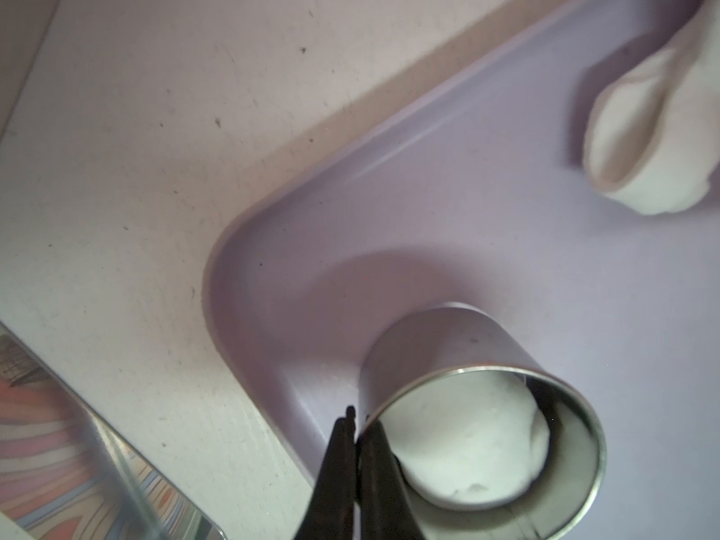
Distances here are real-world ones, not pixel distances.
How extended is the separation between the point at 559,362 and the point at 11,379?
0.22 meters

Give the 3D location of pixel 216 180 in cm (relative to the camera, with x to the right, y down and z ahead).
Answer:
(-4.9, -2.9, 10.3)

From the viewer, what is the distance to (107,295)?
0.11 meters

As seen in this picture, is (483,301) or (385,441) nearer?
(385,441)

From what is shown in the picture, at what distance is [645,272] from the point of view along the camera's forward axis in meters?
0.11

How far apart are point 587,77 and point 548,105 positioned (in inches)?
0.52

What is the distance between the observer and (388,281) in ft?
0.36

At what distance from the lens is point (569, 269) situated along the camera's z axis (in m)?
0.11

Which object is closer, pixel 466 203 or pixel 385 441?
pixel 385 441

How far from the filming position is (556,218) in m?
0.10

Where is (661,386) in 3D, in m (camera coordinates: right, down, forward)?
(0.117, 0.042, 0.120)

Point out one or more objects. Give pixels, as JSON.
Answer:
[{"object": "dumpling wrapper", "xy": [468, 444]}, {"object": "ring", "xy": [448, 345]}]

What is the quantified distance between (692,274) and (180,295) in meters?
0.18

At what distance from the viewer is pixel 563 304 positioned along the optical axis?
112mm

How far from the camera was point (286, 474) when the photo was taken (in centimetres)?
13.4

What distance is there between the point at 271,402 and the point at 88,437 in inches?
3.26

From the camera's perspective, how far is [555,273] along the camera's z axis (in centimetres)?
10.9
